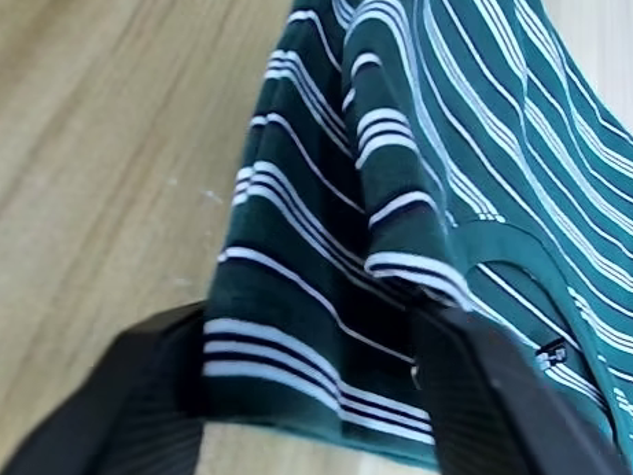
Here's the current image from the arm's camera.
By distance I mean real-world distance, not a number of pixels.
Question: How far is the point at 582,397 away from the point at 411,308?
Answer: 15.9 cm

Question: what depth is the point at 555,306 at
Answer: 19.0 cm

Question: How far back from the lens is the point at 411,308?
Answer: 8.5 cm

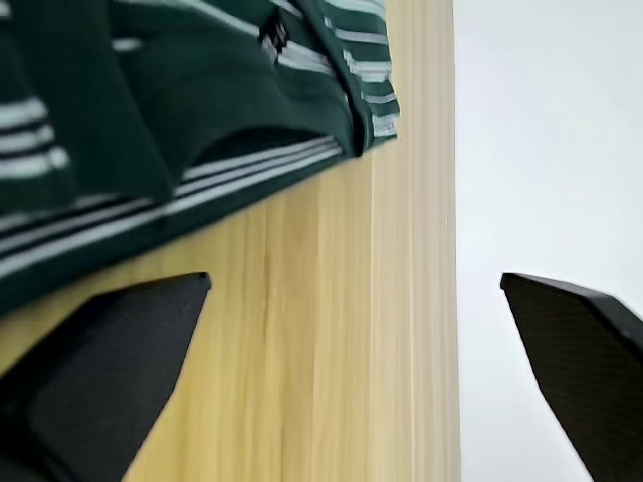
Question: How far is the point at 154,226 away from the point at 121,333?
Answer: 6.2 cm

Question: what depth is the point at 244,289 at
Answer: 15.5 cm

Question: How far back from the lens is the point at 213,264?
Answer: 14.2 cm

